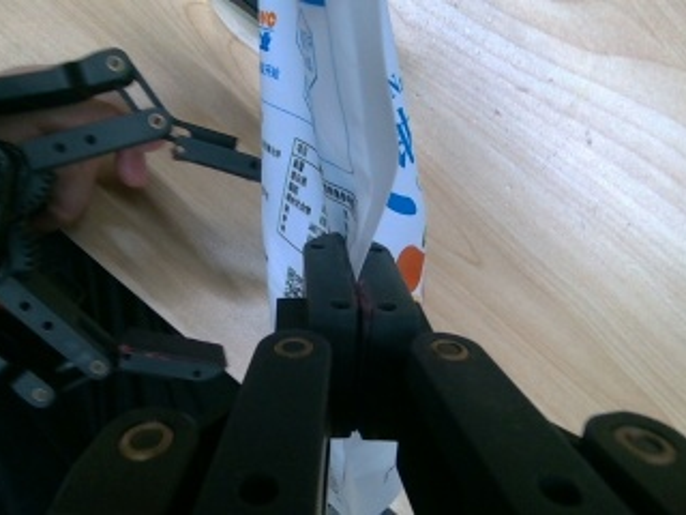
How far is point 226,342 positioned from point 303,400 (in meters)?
0.205

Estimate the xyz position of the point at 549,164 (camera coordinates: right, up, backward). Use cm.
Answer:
(10.3, 4.7, -24.3)

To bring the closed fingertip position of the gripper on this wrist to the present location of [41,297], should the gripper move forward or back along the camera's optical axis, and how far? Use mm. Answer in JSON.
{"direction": "forward", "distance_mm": 42}

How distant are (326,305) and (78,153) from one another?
0.385 feet

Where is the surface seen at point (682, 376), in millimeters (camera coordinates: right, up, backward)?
(174, -61, -254)

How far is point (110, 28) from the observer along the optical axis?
238mm

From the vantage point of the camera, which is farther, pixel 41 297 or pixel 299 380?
pixel 41 297

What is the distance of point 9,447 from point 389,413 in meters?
0.295

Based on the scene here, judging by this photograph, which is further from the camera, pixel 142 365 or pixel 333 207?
pixel 142 365

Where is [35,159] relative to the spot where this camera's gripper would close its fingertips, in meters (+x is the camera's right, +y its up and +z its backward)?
(-0.101, 0.039, -0.033)

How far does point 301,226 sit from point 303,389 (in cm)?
8.3

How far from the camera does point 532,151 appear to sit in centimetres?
24.2

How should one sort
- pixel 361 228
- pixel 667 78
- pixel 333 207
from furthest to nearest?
pixel 667 78 > pixel 333 207 > pixel 361 228

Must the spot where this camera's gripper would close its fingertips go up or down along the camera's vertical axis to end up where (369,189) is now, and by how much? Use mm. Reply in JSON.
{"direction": "up", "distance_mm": 20}

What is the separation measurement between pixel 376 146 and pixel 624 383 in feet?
0.755

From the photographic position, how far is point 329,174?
121mm

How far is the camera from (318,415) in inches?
2.30

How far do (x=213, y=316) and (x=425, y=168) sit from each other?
0.454ft

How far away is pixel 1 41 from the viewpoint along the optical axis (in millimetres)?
239

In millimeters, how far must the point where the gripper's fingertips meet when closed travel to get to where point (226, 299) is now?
154

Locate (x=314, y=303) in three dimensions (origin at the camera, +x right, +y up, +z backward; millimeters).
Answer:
(-5, -8, -82)

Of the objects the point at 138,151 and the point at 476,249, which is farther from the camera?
the point at 476,249

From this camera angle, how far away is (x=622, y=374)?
25.4 centimetres

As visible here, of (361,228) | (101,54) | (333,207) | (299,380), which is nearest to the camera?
(299,380)

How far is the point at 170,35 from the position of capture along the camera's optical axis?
23.8 cm

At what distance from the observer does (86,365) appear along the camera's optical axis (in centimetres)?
16.2

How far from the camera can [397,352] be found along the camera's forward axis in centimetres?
8.1
